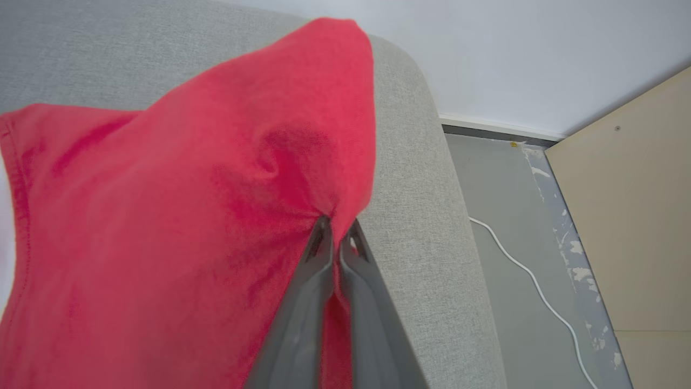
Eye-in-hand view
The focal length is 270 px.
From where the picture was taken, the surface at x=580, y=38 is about 49.9 centimeters away.
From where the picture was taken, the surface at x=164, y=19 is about 22.7 centimeters away.
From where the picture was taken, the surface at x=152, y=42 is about 21.1 centimeters away.
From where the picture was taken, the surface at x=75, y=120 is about 15.7 centimeters away.
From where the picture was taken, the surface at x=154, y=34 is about 21.6 centimeters away.
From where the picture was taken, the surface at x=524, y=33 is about 49.7 centimeters away.
